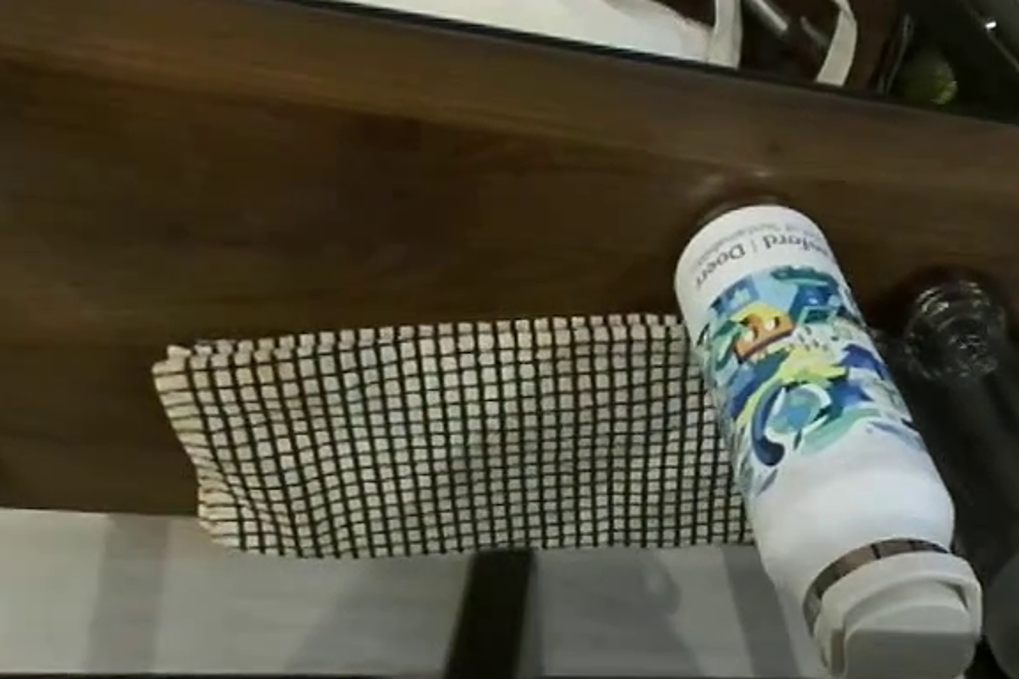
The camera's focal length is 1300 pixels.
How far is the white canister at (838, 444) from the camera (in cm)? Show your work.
Physical size ≈ 7.0 cm
Edges: (742, 491), (906, 412)
Size in pixels = sqrt((906 - 742)^2 + (491 - 412)^2) = 182 px
Distance from the camera = focal length * physical size / size in pixels = 1300 * 7.0 / 182 = 50.0 cm
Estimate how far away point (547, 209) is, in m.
0.587
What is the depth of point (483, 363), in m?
0.627
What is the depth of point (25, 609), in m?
0.726
